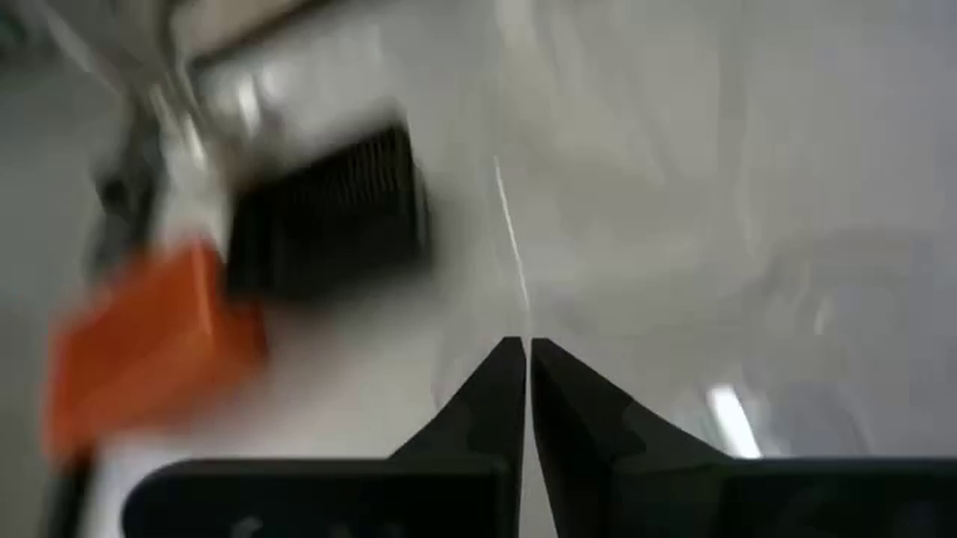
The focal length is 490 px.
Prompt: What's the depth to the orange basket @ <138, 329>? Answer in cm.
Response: 39.9 cm.

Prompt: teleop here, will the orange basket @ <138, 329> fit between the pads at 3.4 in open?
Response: No.

